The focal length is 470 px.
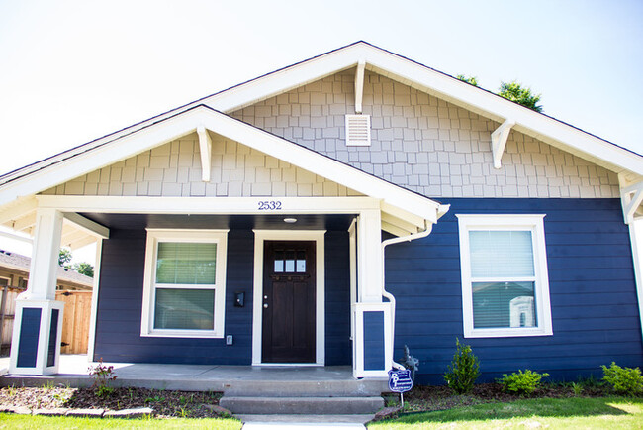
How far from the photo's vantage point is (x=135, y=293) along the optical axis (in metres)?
7.71

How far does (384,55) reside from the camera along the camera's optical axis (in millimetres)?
7215

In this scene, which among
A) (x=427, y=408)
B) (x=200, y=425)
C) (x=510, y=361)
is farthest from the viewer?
(x=510, y=361)

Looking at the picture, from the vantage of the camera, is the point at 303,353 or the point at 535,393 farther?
the point at 303,353

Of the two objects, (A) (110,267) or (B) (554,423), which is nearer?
(B) (554,423)

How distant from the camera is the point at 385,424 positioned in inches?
186

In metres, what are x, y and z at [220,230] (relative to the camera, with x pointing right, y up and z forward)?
(-1.68, -0.25, 7.76)

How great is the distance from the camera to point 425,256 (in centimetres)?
706

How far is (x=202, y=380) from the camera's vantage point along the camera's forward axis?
18.8 feet

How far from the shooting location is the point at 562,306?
7012mm

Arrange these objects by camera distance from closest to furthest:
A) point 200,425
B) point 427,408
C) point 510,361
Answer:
point 200,425, point 427,408, point 510,361

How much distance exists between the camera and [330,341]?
7418 millimetres

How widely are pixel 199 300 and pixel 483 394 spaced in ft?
14.9

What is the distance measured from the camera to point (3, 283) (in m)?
12.9

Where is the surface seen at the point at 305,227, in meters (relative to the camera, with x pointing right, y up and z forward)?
(-0.26, -0.20, 7.43)

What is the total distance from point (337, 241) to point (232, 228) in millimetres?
1735

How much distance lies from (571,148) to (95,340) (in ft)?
26.6

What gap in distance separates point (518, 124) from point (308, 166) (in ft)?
11.3

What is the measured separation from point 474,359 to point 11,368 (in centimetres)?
578

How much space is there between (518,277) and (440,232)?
1.37 metres

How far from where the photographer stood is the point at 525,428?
4.45 m

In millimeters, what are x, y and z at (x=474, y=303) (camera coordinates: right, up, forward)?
(2296, -1330, 7035)

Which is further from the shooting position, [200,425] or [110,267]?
[110,267]
